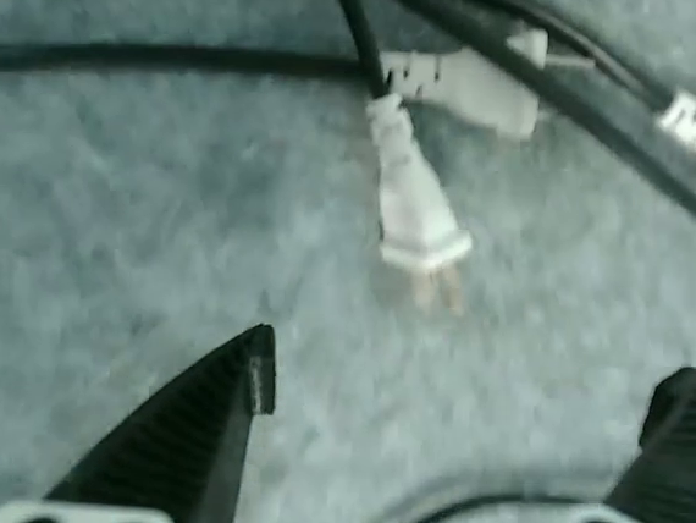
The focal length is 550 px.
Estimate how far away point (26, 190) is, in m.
0.133
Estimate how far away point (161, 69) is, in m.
0.129
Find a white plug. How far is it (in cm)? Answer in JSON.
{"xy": [423, 241], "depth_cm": 13.5}
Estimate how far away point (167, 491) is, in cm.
8.0
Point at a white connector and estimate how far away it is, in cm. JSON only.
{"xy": [678, 120], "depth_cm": 14.2}
